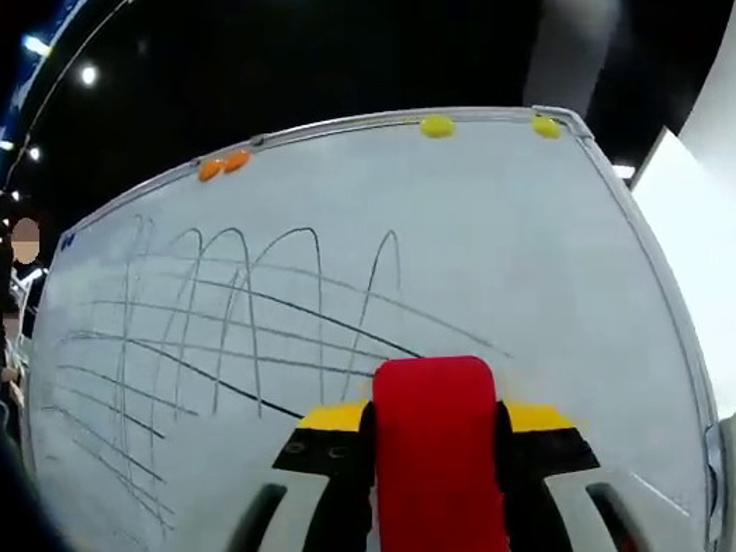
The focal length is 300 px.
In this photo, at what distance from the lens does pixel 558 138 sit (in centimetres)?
19.9

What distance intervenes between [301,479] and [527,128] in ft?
0.930

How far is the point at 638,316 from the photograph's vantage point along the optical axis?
0.381 feet

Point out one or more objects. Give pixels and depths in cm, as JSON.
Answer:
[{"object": "red rectangular block eraser", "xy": [437, 472], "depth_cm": 8.6}, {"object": "whiteboard", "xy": [541, 297], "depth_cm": 13.7}]

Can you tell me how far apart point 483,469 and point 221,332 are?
0.515 ft

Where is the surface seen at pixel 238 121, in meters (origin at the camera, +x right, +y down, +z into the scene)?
(-0.658, -0.717, 1.189)

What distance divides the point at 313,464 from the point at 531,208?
183mm

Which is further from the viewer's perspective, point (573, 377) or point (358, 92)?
point (358, 92)

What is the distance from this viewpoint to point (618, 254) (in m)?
0.137

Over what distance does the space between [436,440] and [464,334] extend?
2.32 inches

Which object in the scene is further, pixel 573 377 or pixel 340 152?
pixel 340 152

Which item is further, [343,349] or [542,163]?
[542,163]

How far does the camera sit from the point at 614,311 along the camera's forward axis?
12.2 centimetres

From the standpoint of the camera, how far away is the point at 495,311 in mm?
139

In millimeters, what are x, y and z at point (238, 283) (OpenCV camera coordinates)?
(-85, 5, 181)

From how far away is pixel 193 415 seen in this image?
5.52 inches

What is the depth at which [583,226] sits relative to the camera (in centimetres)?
15.3

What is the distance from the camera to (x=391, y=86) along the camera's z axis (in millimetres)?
1152
